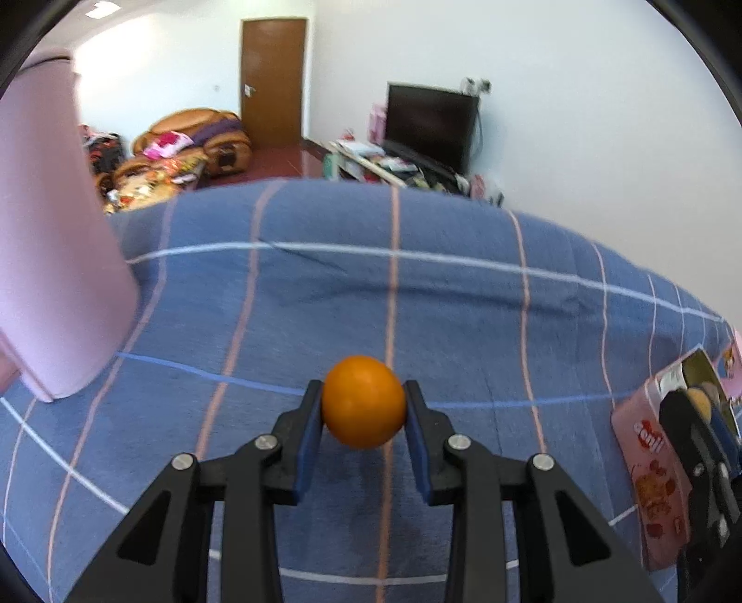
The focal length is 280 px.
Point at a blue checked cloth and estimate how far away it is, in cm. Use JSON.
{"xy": [521, 327], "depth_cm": 17.0}
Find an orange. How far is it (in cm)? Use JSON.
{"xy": [364, 405], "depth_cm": 9.8}
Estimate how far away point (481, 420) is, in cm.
14.1
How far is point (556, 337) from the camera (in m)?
0.17
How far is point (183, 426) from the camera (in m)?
0.12
